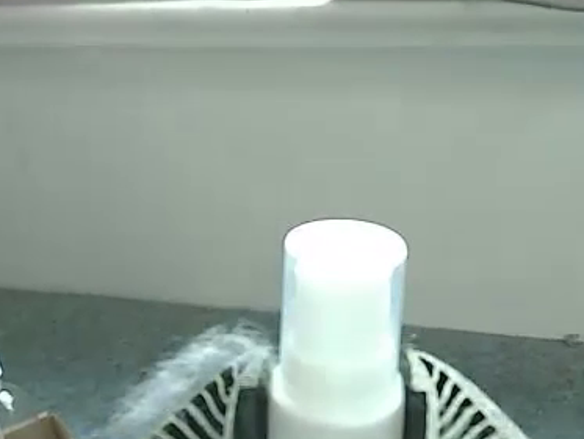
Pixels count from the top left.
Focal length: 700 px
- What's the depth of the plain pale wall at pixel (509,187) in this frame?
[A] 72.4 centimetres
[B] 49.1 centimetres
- B
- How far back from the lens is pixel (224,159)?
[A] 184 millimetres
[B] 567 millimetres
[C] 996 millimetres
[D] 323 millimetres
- B
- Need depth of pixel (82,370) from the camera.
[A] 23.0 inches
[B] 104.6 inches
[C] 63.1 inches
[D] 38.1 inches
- A
